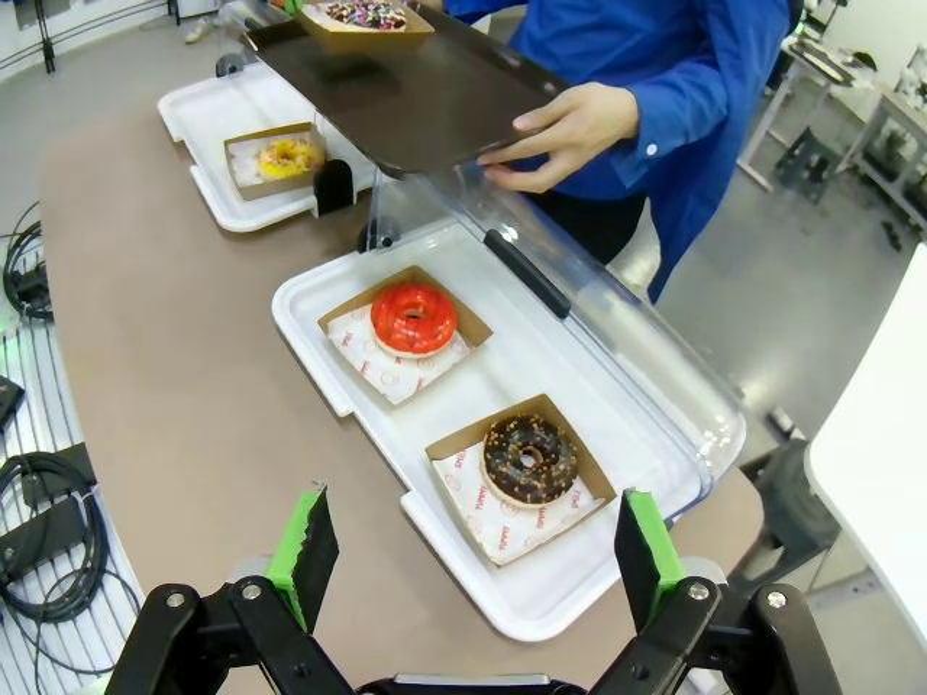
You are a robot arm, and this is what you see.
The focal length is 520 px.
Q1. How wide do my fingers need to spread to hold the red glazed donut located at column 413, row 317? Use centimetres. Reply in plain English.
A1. The width of the red glazed donut located at column 413, row 317 is 8.8 centimetres.

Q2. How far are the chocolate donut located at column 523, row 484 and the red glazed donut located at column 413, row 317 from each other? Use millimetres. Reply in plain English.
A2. A straight line from the chocolate donut located at column 523, row 484 to the red glazed donut located at column 413, row 317 would be 211 millimetres long.

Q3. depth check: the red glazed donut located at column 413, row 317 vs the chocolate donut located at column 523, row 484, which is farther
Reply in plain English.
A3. From the camera's viewpoint, the farther of the red glazed donut located at column 413, row 317 and the chocolate donut located at column 523, row 484 is the red glazed donut.

